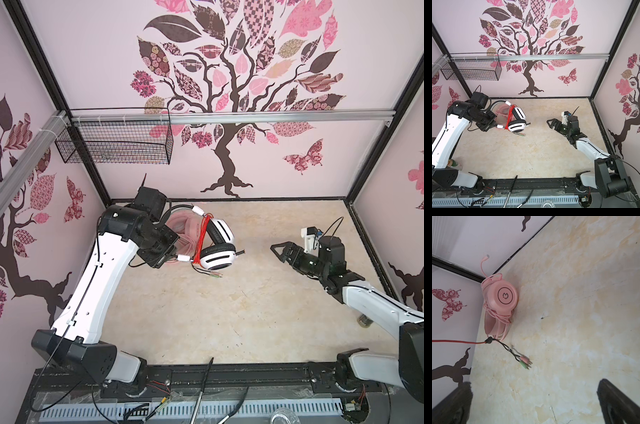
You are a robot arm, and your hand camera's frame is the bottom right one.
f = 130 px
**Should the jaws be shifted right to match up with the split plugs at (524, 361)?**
no

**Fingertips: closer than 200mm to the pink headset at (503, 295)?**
no

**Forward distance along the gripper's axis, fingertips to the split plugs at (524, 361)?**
Roughly 7.7in ahead of the tips.

